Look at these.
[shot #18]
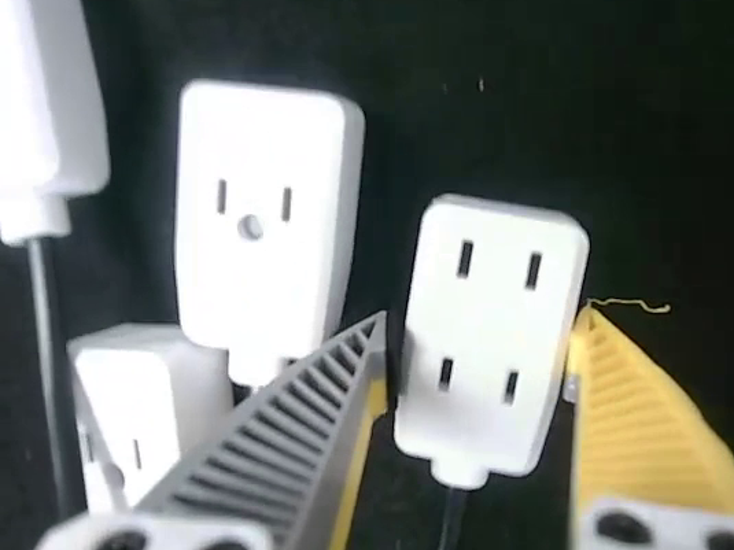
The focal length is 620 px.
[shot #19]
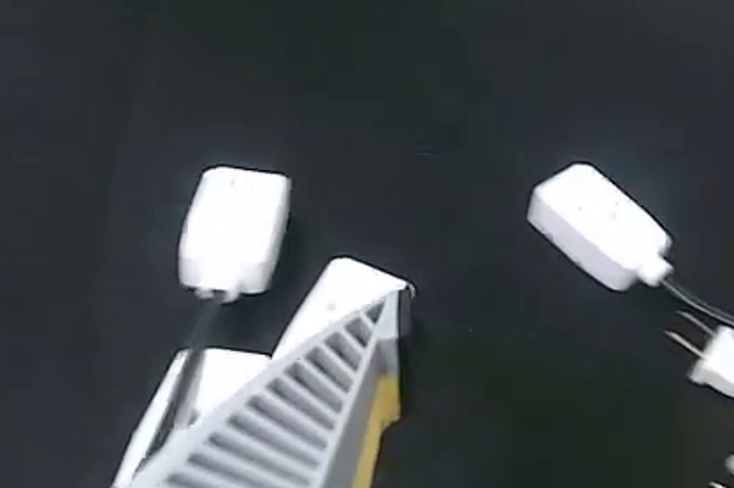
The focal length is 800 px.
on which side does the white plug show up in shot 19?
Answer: Left.
